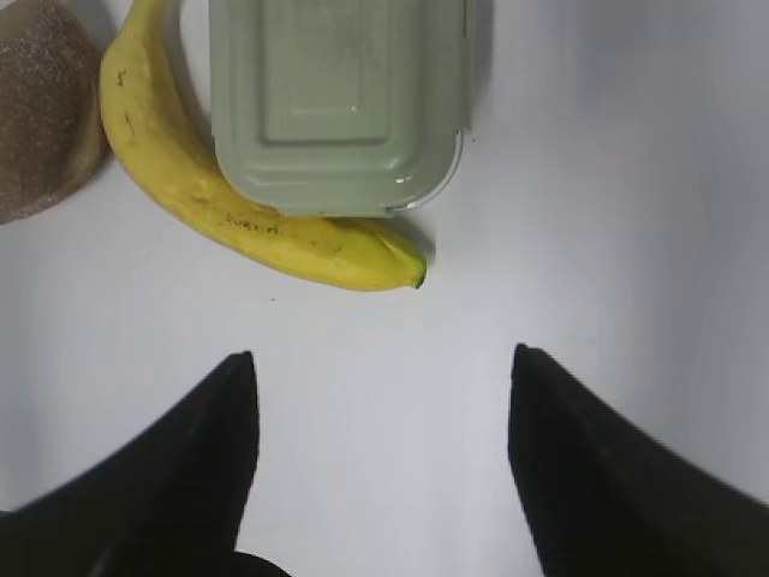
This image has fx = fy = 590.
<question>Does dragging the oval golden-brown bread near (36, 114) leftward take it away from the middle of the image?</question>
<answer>yes</answer>
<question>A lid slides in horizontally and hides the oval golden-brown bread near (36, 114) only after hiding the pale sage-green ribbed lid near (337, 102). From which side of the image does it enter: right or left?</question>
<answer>right</answer>
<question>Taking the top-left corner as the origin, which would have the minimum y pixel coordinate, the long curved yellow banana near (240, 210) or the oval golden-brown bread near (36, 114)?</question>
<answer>the oval golden-brown bread</answer>
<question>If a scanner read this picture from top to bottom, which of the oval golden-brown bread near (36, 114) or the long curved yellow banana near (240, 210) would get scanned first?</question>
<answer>the oval golden-brown bread</answer>
